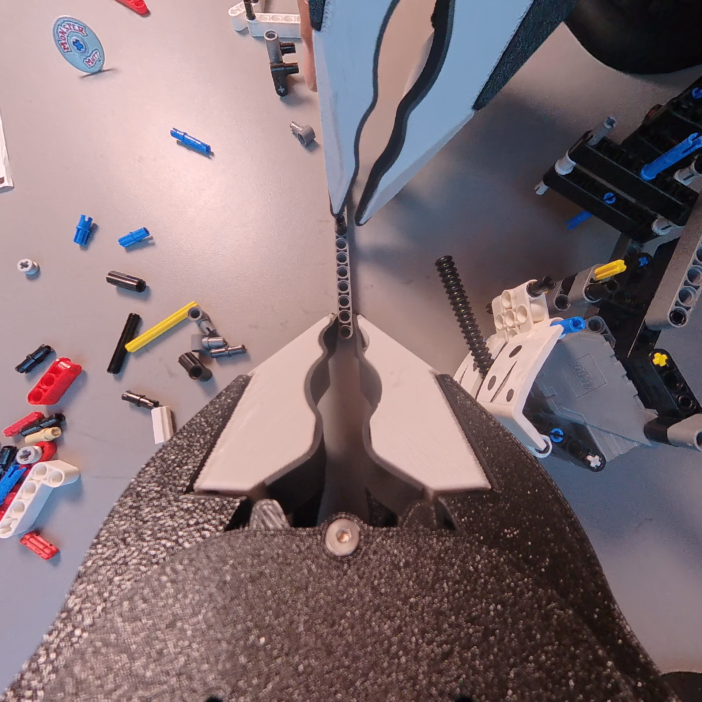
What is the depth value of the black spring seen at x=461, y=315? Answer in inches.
Its depth is about 4.6 in.
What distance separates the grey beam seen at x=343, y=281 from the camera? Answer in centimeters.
Depth: 15.2 cm.
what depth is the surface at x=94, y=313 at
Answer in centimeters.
15.3 cm.
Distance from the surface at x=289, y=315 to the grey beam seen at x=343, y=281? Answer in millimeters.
Roughly 33 mm.
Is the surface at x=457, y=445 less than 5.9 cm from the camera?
no
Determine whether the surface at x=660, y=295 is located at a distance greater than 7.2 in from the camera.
no
